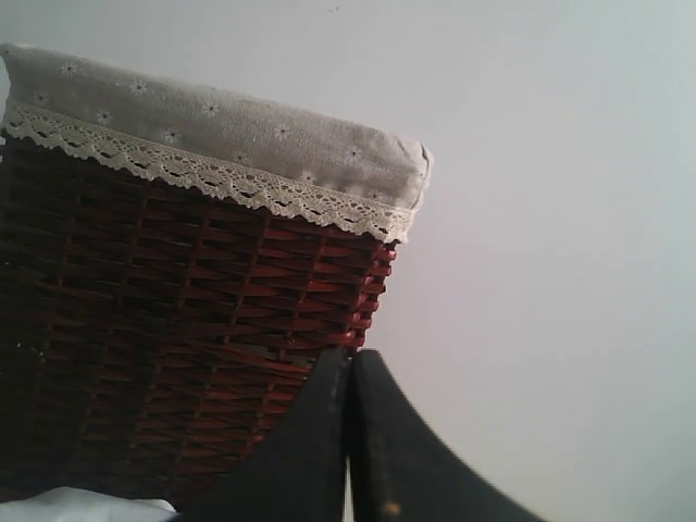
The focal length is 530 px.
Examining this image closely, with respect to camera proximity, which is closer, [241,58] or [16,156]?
[16,156]

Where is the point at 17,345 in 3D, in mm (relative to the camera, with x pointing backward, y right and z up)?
(-399, -242, -77)

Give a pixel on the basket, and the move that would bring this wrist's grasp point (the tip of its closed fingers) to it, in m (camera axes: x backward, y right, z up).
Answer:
(164,327), offset (-0.273, -0.132, -0.032)

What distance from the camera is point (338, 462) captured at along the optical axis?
7.8cm

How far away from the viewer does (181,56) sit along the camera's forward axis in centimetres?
62.3

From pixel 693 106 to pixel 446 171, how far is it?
0.286 metres

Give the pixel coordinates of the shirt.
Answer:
[65, 507]

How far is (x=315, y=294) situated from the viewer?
386 millimetres

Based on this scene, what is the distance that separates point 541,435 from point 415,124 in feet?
1.404

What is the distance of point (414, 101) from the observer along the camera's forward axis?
24.78 inches

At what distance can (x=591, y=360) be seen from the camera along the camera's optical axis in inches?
26.56

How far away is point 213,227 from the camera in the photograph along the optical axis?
1.240 feet

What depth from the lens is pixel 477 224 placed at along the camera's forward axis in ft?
2.139

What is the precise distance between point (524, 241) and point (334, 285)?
0.351 m

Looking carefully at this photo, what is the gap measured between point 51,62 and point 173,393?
0.251m

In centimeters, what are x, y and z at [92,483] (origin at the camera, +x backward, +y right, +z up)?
(-42.0, -19.6, -18.8)

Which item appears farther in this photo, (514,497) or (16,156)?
(514,497)

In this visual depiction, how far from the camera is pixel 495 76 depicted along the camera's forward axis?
622 millimetres
